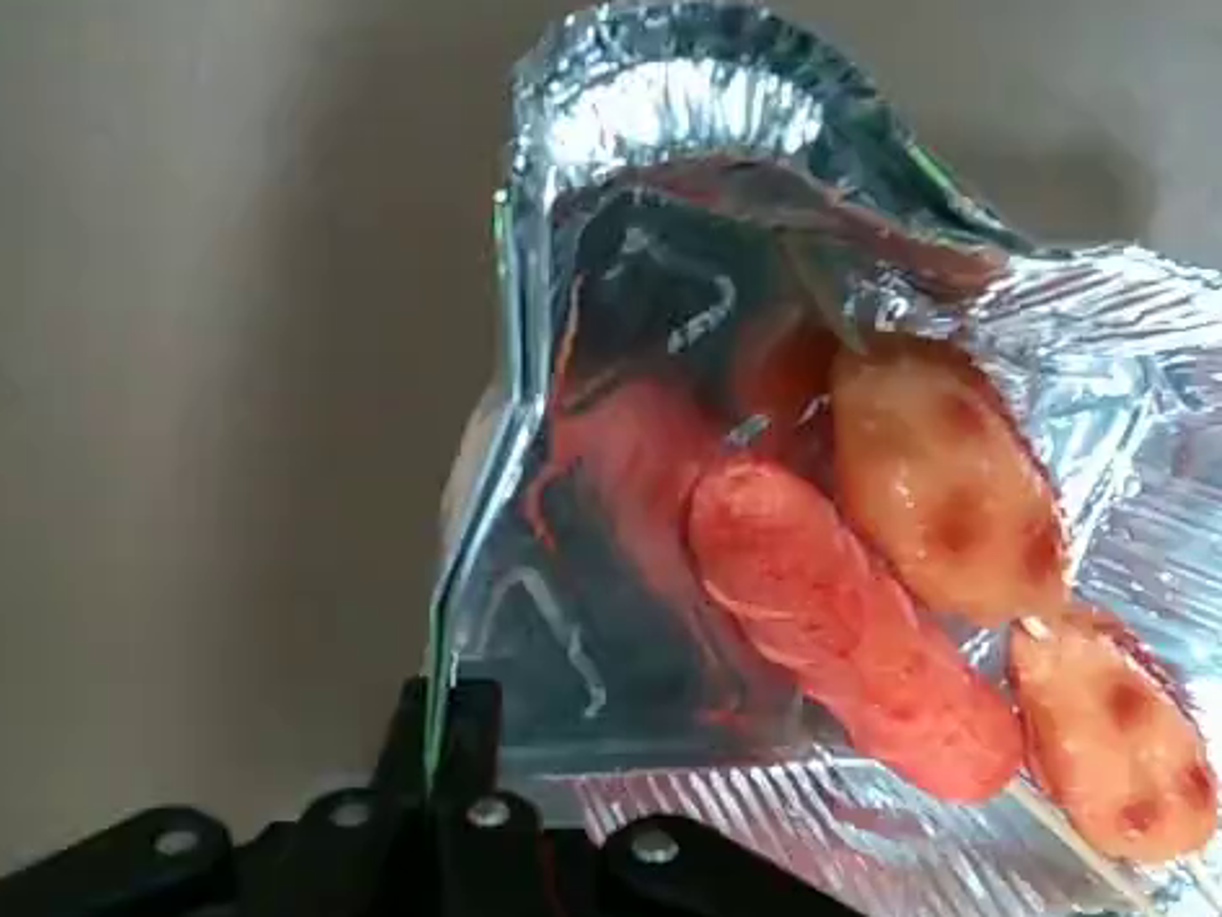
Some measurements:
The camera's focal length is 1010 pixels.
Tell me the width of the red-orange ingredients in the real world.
0.023 meters
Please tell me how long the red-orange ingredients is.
0.071 meters
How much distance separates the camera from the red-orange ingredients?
0.163 meters
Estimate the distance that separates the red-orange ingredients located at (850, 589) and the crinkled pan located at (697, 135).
0.076 meters
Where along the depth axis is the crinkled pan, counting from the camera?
0.148 meters
